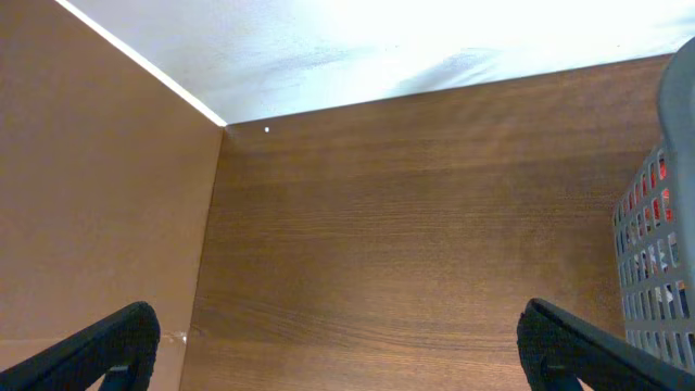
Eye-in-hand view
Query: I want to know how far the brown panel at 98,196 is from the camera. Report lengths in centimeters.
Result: 51 cm
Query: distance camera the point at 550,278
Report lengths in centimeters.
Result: 47 cm
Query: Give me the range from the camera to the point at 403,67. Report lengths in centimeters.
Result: 57 cm
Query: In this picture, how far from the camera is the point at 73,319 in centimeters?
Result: 47 cm
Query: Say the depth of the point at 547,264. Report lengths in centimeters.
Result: 48 cm
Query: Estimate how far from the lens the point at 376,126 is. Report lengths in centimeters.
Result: 64 cm
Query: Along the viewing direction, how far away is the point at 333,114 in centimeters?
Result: 68 cm
